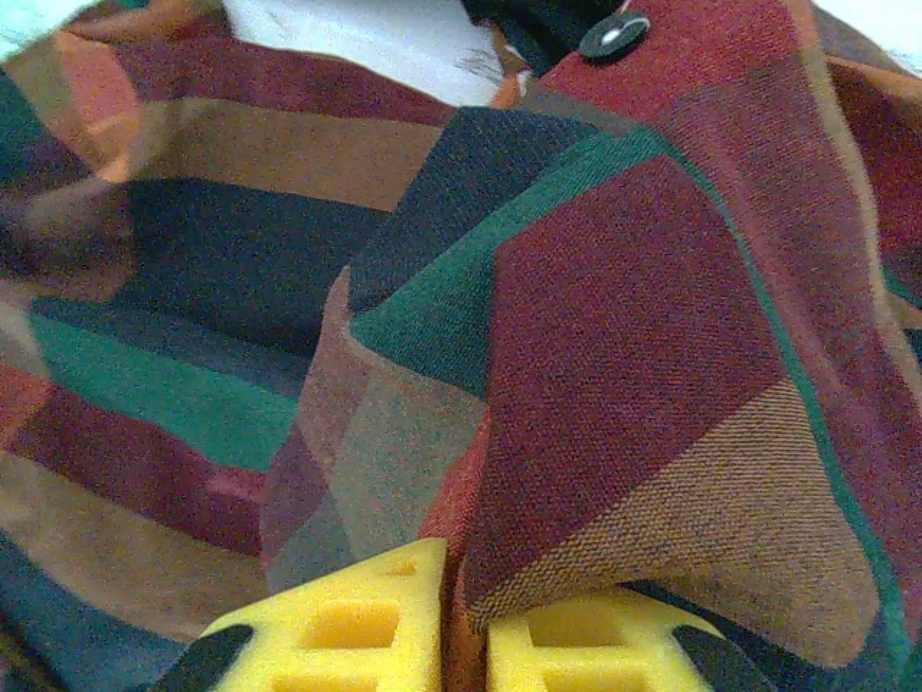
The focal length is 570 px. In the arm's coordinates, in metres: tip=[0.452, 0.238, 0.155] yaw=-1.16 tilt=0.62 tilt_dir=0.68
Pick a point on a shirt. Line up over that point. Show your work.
Shirt: at (634, 332)
Going straight down, the gripper lands at: (464, 569)
Error right in the image: about 0.026 m
Error up in the image: about 0.035 m
Image right, in the arm's axes = (cos(yaw), sin(yaw)) = (cos(-1.16), sin(-1.16)) = (0.399, -0.917)
Image up, in the arm's axes = (-sin(yaw), cos(yaw)) = (0.917, 0.399)
Move = error right * image right + error up * image up = 0.026 * (0.399, -0.917) + 0.035 * (0.917, 0.399) = (0.042, -0.010) m
New position = tip + move = (0.452, 0.238) + (0.042, -0.010) = (0.494, 0.228) m
Length of the move = sqrt(0.042^2 + (-0.010)^2) = 0.043 m
Lined up before moving (within 0.02 m)? 0.043 >= 0.02, so no
